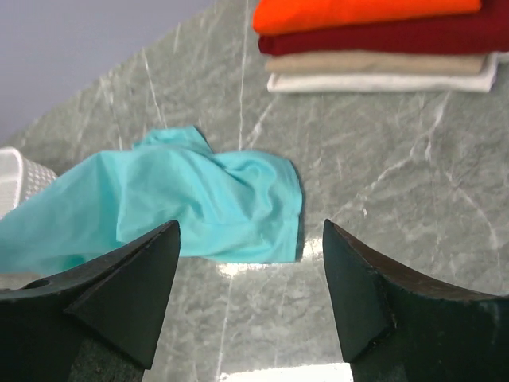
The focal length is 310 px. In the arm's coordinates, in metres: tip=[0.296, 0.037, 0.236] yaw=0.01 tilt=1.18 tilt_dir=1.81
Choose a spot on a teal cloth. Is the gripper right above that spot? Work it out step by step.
Teal cloth: at (235, 202)
Going straight down, the gripper lands at: (356, 251)
Error right in the image ≈ -0.140 m
Error up in the image ≈ 0.062 m
Image right, in the arm's axes = (cos(yaw), sin(yaw)) = (cos(0.01), sin(0.01)) = (1.000, 0.010)
Image up, in the arm's axes = (-sin(yaw), cos(yaw)) = (-0.010, 1.000)
Move = error right × image right + error up × image up = -0.140 × (1.000, 0.010) + 0.062 × (-0.010, 1.000) = (-0.141, 0.061) m
Target = tip + move = (0.296, 0.037) + (-0.141, 0.061) = (0.155, 0.098) m
Length of the move = √((-0.141)² + 0.061²) = 0.154 m
Lined up (within 0.02 m)? 0.154 ≥ 0.02, so no
